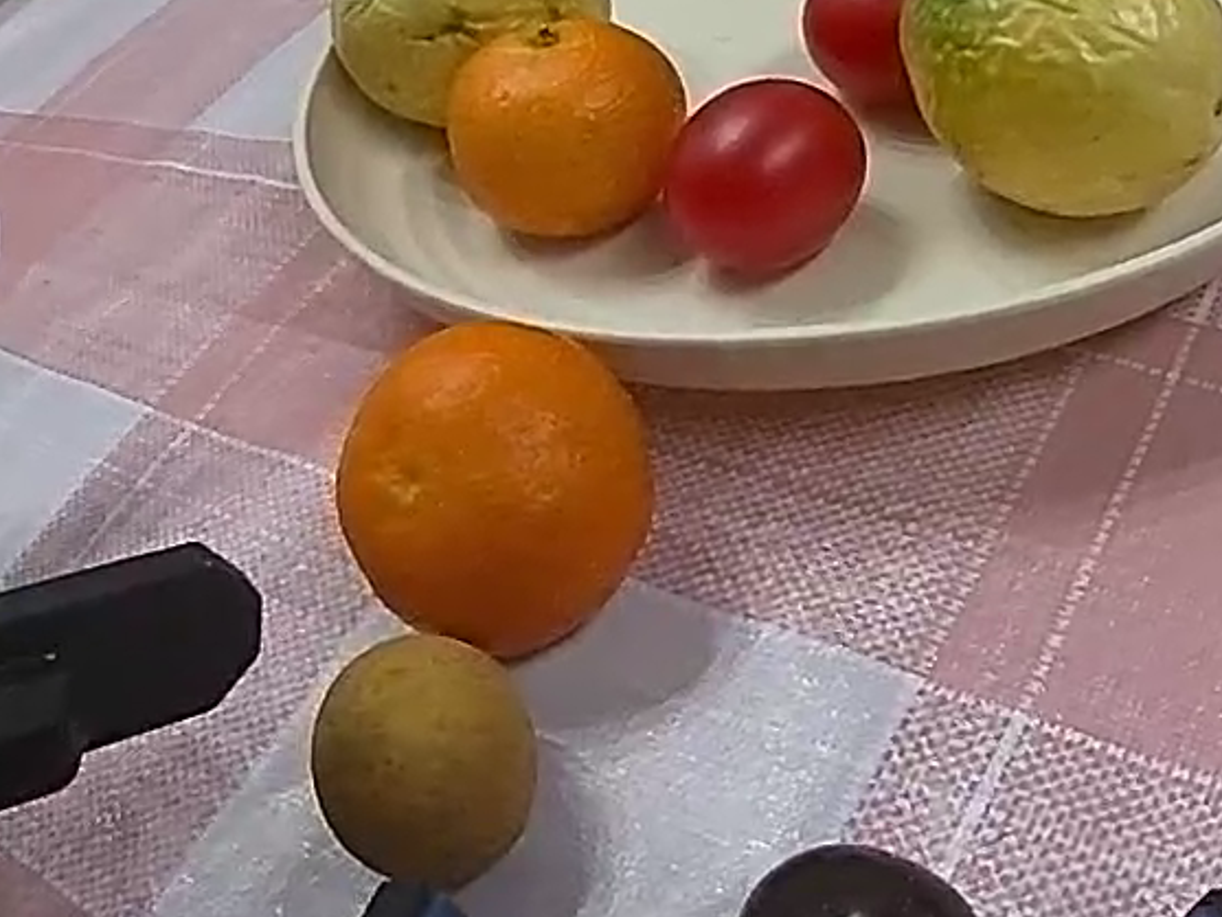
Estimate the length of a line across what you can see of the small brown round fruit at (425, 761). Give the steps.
True size ≈ 2.7 cm
Edge pixels: (309, 732), (537, 789)
Apparent size = √((537 − 309)² + (789 − 732)²) = 235 px
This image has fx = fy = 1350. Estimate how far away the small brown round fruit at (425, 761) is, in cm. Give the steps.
Distance = focal length × true size ÷ apparent size = 1350 × 2.7 ÷ 235 = 15.5 cm
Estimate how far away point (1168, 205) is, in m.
0.213
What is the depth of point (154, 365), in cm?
23.0
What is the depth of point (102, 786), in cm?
17.2
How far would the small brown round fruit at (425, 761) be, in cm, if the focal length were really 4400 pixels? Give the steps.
Distance = focal length × true size ÷ apparent size = 4400 × 2.7 ÷ 235 = 50.6 cm
